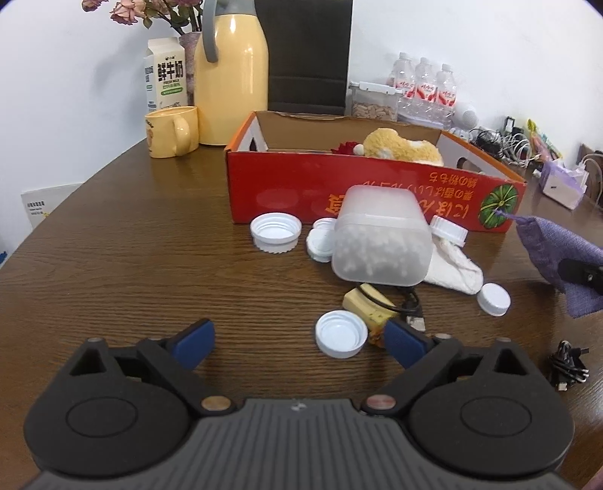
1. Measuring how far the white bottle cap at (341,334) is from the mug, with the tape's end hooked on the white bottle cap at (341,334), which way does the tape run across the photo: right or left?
left
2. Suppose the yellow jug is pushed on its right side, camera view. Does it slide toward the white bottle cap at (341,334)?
no
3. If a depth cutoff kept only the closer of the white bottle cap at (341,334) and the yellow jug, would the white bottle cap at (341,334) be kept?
yes
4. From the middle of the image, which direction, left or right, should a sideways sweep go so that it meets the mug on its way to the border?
left
